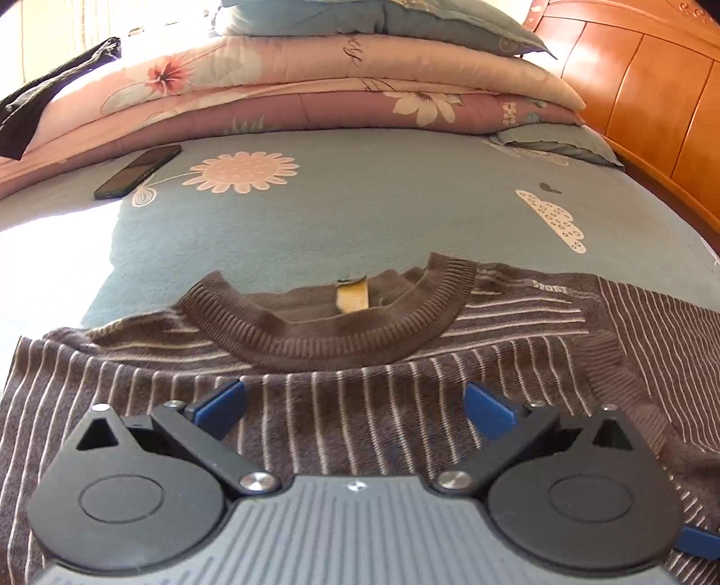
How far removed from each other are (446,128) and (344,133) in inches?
7.30

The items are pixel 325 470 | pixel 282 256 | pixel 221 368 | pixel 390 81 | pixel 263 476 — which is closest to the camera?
pixel 263 476

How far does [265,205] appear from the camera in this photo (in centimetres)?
28.8

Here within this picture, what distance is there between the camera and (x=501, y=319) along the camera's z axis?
0.193 meters

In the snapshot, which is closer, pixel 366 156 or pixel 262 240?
pixel 262 240

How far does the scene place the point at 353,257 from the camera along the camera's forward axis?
24.2cm

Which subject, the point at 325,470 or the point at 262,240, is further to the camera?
the point at 262,240

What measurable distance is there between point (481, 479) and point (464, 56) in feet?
2.197

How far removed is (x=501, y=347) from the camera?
174 mm

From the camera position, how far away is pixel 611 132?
0.690m

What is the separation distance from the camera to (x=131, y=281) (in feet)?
0.684

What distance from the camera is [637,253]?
0.292m

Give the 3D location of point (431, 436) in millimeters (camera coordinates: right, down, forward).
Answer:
(35, 63, 147)

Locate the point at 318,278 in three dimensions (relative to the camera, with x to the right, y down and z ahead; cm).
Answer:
(-2.5, -1.7, 22.2)

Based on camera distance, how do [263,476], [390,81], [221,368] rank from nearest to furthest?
[263,476], [221,368], [390,81]

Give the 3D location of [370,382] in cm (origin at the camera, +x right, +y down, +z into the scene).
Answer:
(0.7, 3.9, 16.4)

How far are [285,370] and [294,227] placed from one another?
0.139 meters

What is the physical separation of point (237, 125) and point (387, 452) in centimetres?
51.1

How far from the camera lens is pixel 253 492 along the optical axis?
60mm

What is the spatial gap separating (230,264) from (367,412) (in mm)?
145

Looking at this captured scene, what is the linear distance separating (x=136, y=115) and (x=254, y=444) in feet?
1.998

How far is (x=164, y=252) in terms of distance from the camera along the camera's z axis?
9.16 inches

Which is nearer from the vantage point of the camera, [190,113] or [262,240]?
[262,240]
